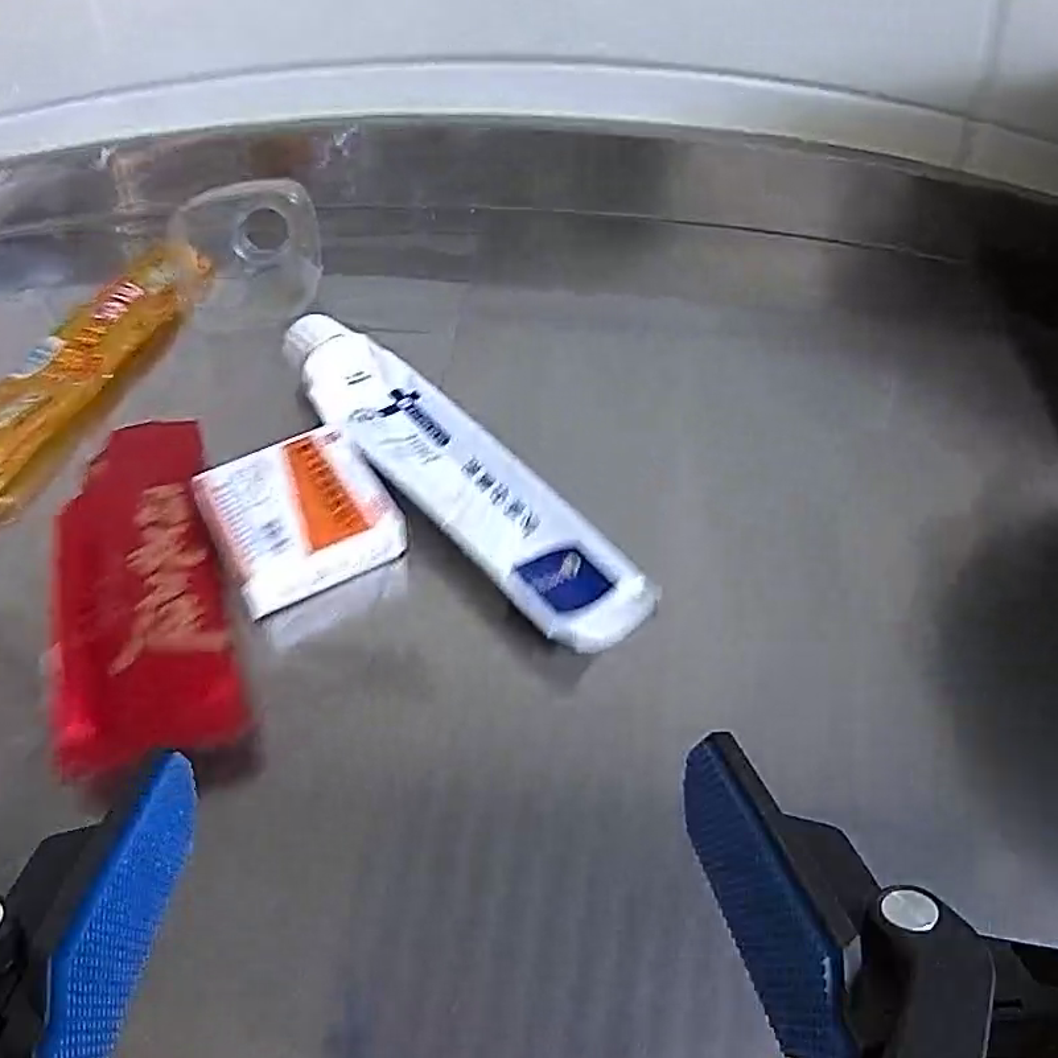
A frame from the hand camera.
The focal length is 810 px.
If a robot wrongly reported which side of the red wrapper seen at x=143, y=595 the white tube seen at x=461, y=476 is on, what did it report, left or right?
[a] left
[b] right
a

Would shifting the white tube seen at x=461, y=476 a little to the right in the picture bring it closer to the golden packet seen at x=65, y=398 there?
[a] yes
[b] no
b

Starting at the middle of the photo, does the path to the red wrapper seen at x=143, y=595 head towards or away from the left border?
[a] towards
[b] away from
a

